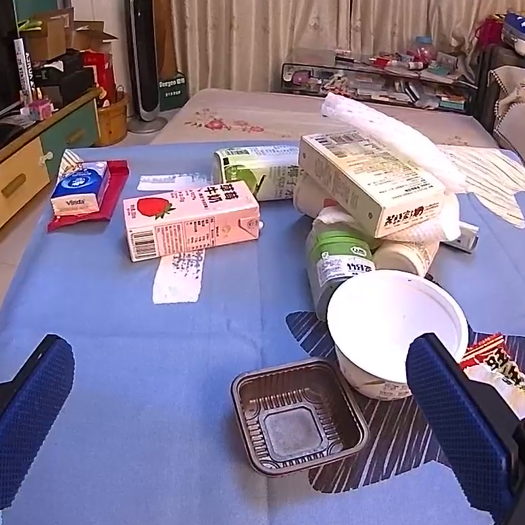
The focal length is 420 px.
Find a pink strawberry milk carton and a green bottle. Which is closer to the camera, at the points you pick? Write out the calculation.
Pink strawberry milk carton: pixel (192, 219), depth ≈ 37.1 cm
Green bottle: pixel (337, 259), depth ≈ 30.4 cm
Depths: 30.4 < 37.1
Answer: green bottle
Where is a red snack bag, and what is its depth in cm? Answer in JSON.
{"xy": [506, 381], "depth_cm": 24.3}
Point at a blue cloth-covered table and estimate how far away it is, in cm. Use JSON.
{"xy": [171, 492], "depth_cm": 20.5}
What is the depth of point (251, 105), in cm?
238.7
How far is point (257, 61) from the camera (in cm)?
281.0
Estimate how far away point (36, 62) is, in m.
1.86
